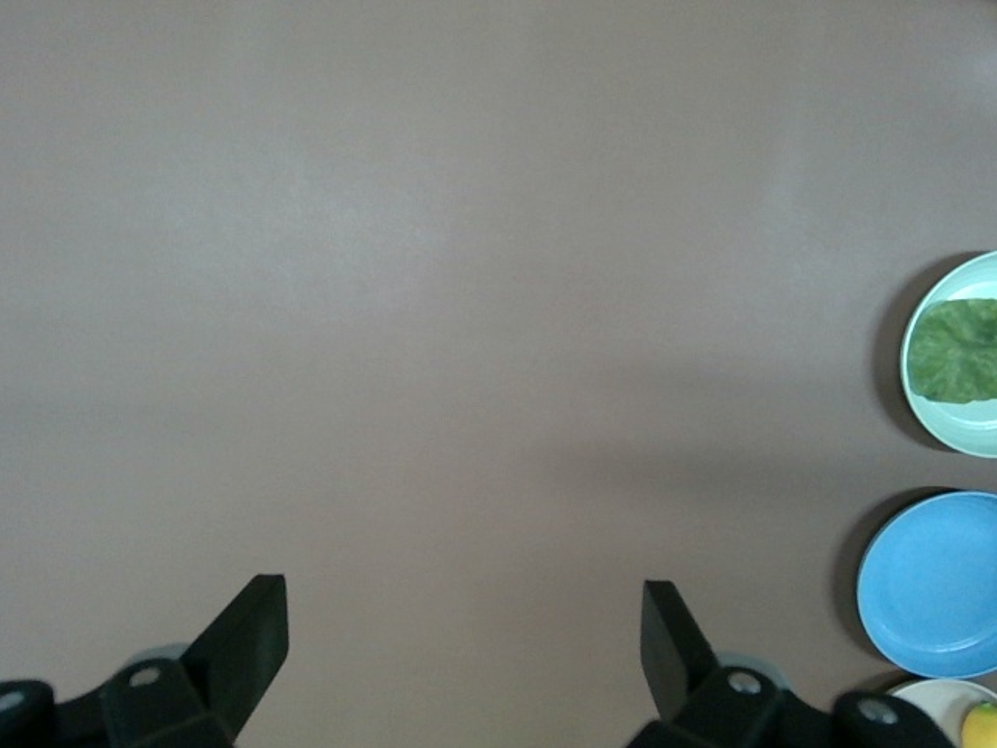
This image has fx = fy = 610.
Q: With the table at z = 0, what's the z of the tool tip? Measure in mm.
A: The tips are 436mm up.
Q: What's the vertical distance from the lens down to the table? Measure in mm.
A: The camera is at 590mm.
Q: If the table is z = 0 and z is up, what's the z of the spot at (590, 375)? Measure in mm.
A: Its height is 0mm.
